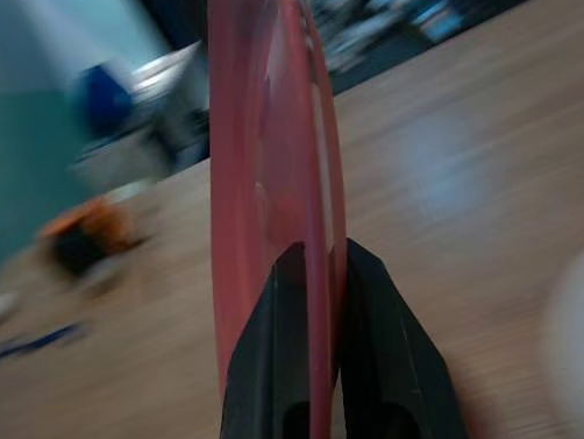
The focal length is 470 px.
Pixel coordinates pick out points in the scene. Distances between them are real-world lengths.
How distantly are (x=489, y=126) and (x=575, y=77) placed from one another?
7.7 centimetres

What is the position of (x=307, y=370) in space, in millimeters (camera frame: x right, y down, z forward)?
(2, 22, 71)

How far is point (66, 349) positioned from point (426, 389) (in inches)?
17.96

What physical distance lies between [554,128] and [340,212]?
1.080ft

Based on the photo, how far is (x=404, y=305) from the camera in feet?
0.27

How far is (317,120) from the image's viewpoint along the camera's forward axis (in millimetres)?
71

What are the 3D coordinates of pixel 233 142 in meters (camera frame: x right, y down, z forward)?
(-0.025, -0.033, 0.195)

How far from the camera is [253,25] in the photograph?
14.8 centimetres

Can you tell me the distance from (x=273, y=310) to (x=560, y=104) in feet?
1.22

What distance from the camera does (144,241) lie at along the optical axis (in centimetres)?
56.7

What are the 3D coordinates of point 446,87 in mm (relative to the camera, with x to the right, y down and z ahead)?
(156, -135, 477)

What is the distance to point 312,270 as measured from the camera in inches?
2.76

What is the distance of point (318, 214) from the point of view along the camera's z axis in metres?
0.07

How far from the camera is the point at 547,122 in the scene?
358 millimetres

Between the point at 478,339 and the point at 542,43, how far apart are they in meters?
0.34

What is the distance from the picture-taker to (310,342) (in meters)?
0.07

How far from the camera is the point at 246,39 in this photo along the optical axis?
0.16m
